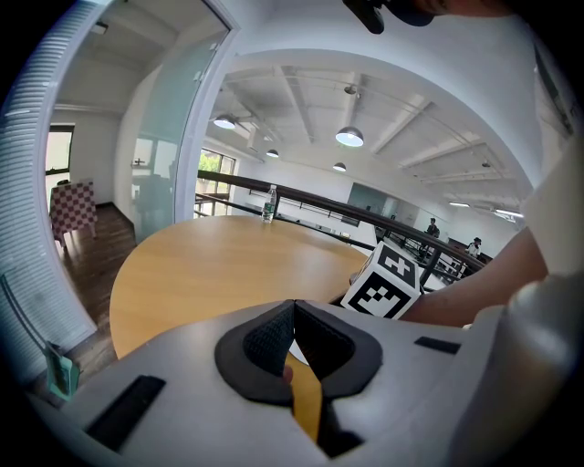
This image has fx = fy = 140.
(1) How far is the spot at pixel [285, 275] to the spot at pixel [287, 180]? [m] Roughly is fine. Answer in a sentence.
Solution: The 3D distance between the spot at pixel [285, 275] and the spot at pixel [287, 180] comes to 6.4 m.
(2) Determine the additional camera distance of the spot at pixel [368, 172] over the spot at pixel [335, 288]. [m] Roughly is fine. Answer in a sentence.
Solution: Taking the spot at pixel [335, 288] as the reference, the spot at pixel [368, 172] is farther away by 5.0 m.
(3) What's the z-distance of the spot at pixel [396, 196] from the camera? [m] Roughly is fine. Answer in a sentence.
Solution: Measured from the camera, the spot at pixel [396, 196] is 5.4 m away.
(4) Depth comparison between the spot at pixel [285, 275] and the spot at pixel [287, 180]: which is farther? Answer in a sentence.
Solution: Given the spot at pixel [285, 275] and the spot at pixel [287, 180], the farther one from the lens is the spot at pixel [287, 180].
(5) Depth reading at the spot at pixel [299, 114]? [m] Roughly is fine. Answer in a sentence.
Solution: The distance between the lens and the spot at pixel [299, 114] is 3.4 m.
